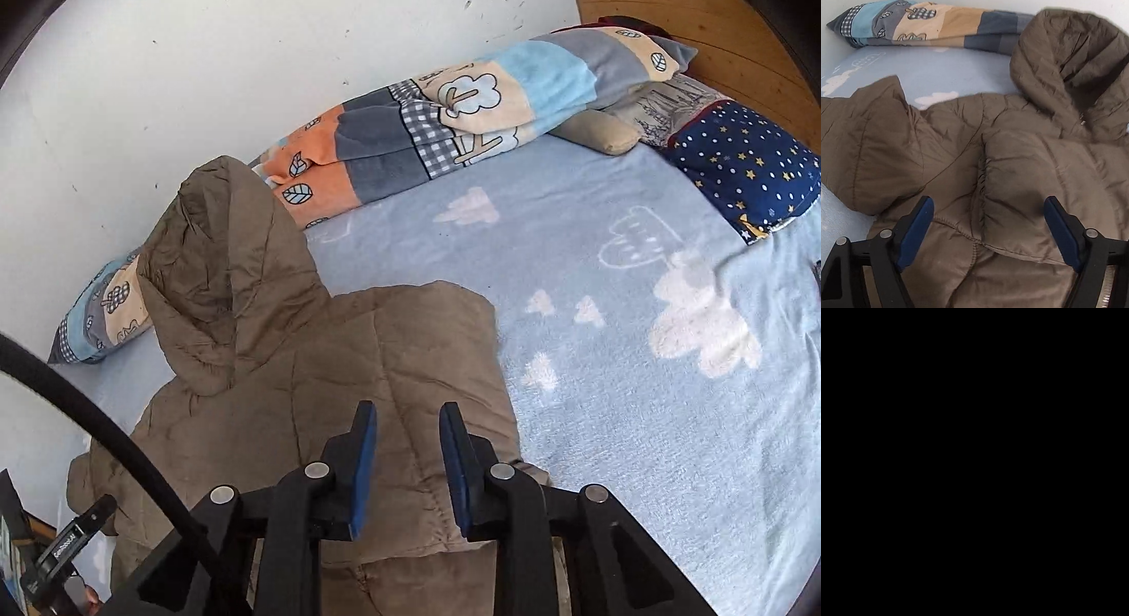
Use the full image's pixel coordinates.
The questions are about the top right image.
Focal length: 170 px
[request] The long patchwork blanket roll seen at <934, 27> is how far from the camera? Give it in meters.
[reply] That's 0.410 meters.
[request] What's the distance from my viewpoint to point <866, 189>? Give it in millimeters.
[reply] The camera is 137 millimeters from point <866, 189>.
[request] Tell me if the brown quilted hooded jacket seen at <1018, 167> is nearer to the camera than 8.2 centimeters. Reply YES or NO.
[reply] NO
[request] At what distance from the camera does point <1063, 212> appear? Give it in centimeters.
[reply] Somewhere near 8.3 centimeters.
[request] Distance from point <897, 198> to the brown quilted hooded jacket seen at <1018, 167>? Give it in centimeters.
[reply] It's about 11.1 centimeters.
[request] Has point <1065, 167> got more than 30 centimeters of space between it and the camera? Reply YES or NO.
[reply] NO
